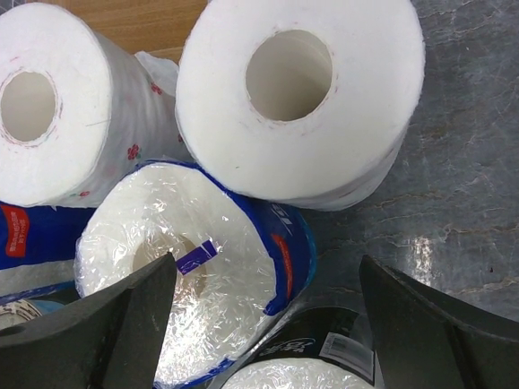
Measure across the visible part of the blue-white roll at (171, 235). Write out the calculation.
Physical size: about 10.1 cm
Opposite edges: (123, 180), (260, 337)
Size in pixels = sqrt((260 - 123)^2 + (337 - 180)^2) = 208 px
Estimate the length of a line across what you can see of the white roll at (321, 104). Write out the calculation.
Physical size: about 10.3 cm
Opposite edges: (177, 104), (416, 104)
Size in pixels = 416 - 177 = 239 px
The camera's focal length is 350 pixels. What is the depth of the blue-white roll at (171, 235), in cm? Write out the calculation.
Depth = focal length * physical size / size in pixels = 350 * 10.1 / 208 = 17.0 cm
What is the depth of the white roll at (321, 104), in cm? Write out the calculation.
Depth = focal length * physical size / size in pixels = 350 * 10.3 / 239 = 15.1 cm
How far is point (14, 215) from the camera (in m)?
0.21
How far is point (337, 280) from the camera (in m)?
0.25
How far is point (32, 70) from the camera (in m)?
0.18
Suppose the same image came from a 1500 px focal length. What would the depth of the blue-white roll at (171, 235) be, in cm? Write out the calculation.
Depth = focal length * physical size / size in pixels = 1500 * 10.1 / 208 = 72.8 cm
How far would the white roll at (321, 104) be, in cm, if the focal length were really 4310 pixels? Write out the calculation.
Depth = focal length * physical size / size in pixels = 4310 * 10.3 / 239 = 185.7 cm
